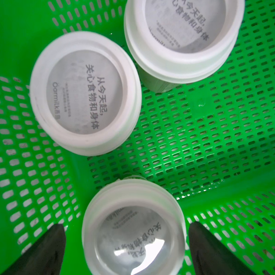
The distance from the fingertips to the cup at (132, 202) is 19 mm.
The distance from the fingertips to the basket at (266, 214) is 130 mm.
